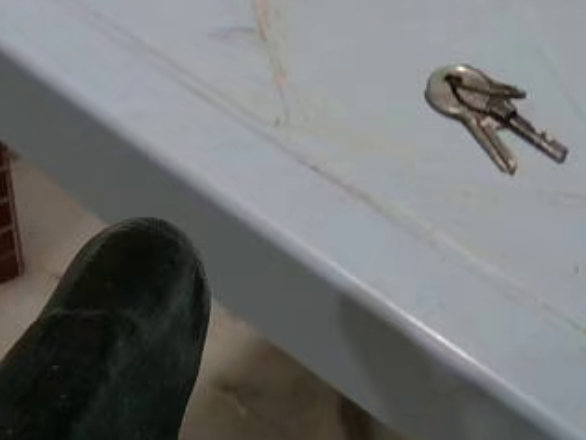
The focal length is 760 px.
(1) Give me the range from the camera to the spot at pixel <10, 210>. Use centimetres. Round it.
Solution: I'd estimate 98 cm.
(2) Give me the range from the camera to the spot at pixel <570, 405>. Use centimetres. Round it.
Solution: I'd estimate 17 cm.
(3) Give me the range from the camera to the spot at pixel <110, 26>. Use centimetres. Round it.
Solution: I'd estimate 25 cm.
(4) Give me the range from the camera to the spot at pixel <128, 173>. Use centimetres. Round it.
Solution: I'd estimate 22 cm.
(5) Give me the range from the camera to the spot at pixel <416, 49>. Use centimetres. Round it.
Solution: I'd estimate 27 cm.
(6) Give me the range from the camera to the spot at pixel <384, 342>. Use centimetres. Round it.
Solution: I'd estimate 18 cm.
